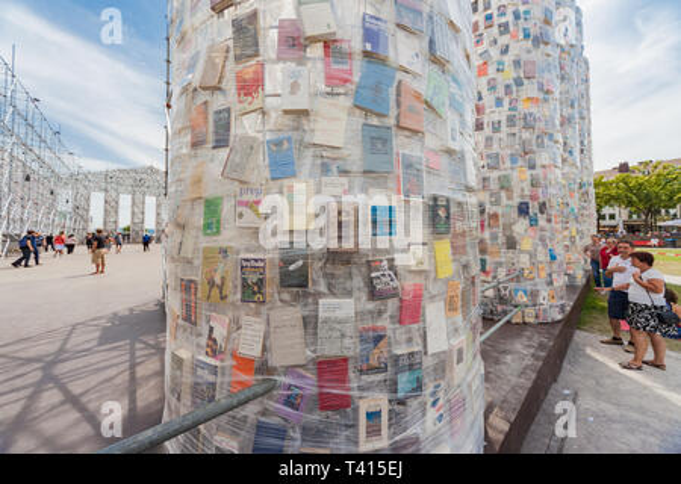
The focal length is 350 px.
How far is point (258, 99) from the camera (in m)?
1.477
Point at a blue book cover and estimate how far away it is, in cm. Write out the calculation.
Location: (376, 88)
Edges: (373, 112), (376, 61)
Apparent span = √((376 - 373)² + (112 - 61)²) = 51 px
Actual span ≈ 22.5 cm
Distance from the camera = focal length · actual span / apparent span = 350 · 22.5 / 51 = 154.4 cm
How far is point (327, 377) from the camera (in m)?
1.445
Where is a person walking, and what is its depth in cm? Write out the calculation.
Location: (646, 313)
Edges: (645, 253), (648, 365)
Apparent span = √((648 - 645)² + (365 - 253)²) = 112 px
Actual span ≈ 152.2 cm
Distance from the camera = focal length · actual span / apparent span = 350 · 152.2 / 112 = 475.6 cm
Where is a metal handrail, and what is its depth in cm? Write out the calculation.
Location: (189, 421)
Edges: (97, 452), (276, 383)
Apparent span = √((276 - 97)² + (452 - 383)²) = 192 px
Actual span ≈ 63.0 cm
Distance from the camera = focal length · actual span / apparent span = 350 · 63.0 / 192 = 114.8 cm
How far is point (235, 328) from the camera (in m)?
1.491
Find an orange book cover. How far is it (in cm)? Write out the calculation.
Location: (410, 108)
Edges: (403, 80), (416, 132)
Apparent span = √((416 - 403)² + (132 - 80)²) = 54 px
Actual span ≈ 24.5 cm
Distance from the camera = focal length · actual span / apparent span = 350 · 24.5 / 54 = 158.8 cm
